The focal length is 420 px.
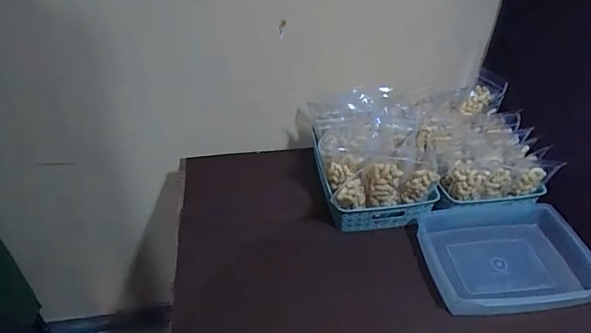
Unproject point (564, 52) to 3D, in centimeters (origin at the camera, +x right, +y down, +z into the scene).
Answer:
(58.7, -24.8, 91.2)

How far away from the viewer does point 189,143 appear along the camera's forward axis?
1.055 meters

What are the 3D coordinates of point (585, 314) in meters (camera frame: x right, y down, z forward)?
(0.505, 0.257, 0.730)

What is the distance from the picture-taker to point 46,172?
1.115 metres

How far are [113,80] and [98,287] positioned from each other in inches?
32.01

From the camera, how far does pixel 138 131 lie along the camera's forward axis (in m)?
1.015

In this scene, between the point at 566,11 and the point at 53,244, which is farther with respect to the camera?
the point at 53,244

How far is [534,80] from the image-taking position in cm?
96.5

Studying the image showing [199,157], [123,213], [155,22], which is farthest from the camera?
[123,213]

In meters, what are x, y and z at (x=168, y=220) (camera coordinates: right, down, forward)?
(-0.385, 0.165, 1.272)

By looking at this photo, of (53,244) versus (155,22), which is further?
(53,244)

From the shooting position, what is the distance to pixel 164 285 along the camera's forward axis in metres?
1.386

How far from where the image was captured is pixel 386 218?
881 millimetres

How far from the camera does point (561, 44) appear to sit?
91.4 cm

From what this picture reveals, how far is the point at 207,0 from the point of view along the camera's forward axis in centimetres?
50.4

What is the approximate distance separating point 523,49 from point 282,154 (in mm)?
624

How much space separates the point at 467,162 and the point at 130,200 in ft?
2.994

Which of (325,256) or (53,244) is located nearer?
(325,256)

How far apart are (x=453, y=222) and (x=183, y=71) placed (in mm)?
631

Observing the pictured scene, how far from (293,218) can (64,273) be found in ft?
2.767

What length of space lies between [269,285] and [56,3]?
63.8cm

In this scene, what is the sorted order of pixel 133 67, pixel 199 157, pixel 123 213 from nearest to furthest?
pixel 133 67
pixel 199 157
pixel 123 213

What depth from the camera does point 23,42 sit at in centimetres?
79.9
